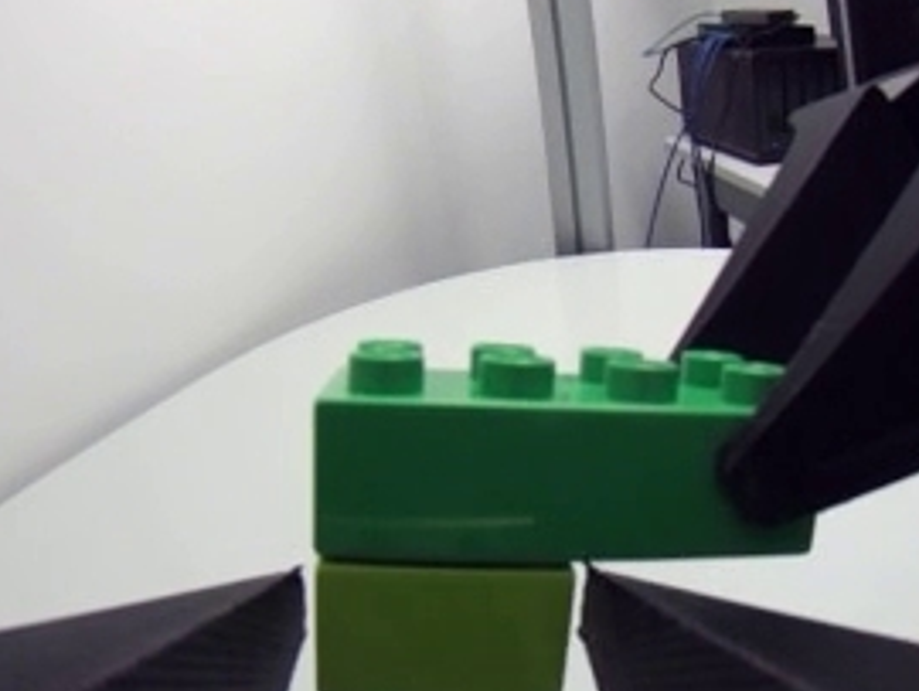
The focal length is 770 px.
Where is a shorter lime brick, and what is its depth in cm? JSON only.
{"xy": [444, 631], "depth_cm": 9.0}
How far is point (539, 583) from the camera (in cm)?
8.9
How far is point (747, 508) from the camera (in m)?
0.085
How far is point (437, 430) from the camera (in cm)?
8.7
